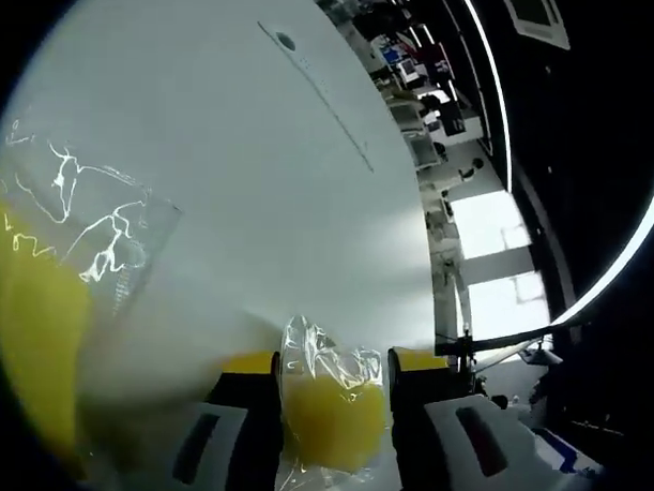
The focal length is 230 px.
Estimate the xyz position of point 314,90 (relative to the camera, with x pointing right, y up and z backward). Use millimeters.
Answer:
(-18, 200, -244)

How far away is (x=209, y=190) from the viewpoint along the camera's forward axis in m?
0.110

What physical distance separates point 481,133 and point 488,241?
3.362 m

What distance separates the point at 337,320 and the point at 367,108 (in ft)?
1.595

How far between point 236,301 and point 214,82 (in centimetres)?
15.1

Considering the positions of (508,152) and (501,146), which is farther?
(501,146)

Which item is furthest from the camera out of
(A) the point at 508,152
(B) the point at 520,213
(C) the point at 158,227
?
(B) the point at 520,213

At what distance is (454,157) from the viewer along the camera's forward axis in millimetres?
5266

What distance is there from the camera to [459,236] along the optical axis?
4.056 metres

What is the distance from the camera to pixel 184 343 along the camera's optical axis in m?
0.081

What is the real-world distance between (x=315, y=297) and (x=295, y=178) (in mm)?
95

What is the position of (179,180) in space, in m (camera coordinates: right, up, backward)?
(-0.075, 0.033, -0.094)

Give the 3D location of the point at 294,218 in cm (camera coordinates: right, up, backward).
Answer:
(-2.4, 2.0, -16.8)

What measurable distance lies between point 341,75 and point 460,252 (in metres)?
4.784

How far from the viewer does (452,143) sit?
17.433 ft

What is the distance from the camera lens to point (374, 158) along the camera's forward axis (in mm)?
388

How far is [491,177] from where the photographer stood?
4.558 meters

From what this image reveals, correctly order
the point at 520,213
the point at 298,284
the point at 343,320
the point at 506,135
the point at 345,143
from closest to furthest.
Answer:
the point at 298,284 → the point at 343,320 → the point at 345,143 → the point at 506,135 → the point at 520,213

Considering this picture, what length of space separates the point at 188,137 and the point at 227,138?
29 mm

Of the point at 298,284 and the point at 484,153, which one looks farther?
the point at 484,153

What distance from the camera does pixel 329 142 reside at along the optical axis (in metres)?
0.245

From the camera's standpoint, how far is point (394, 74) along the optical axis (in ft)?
8.358

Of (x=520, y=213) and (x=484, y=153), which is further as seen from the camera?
(x=484, y=153)
